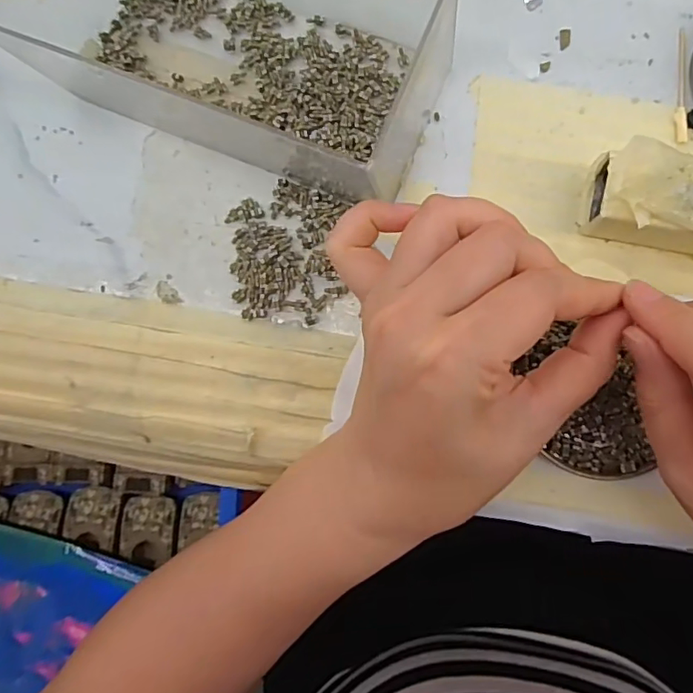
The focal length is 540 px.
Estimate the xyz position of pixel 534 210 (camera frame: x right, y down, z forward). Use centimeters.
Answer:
(8.9, -6.5, 24.3)

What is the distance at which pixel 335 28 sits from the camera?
10.13 inches

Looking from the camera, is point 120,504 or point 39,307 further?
point 120,504

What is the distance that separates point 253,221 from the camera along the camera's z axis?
0.263 metres

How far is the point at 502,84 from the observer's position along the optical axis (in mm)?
245

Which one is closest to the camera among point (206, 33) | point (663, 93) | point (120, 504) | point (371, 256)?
point (371, 256)

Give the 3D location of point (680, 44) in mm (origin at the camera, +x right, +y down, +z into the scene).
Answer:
(162, -146, 230)

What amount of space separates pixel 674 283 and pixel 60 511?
1.874 ft

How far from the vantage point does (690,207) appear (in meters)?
0.198

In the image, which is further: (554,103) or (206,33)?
(206,33)

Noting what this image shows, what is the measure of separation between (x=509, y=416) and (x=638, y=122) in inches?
6.43

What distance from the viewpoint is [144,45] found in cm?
27.6

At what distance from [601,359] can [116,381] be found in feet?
0.691

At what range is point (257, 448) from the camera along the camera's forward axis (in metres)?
0.256

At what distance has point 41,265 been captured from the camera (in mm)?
285

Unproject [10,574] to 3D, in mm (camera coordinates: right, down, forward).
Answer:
(-311, 209, 593)

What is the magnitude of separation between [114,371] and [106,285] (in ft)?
0.141

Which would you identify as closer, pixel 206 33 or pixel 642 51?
pixel 642 51

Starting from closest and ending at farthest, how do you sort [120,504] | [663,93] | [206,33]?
1. [663,93]
2. [206,33]
3. [120,504]

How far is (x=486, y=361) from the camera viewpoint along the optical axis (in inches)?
6.16

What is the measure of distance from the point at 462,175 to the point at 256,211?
0.101m

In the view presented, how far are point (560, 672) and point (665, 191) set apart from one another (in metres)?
0.260

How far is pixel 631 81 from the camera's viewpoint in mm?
234
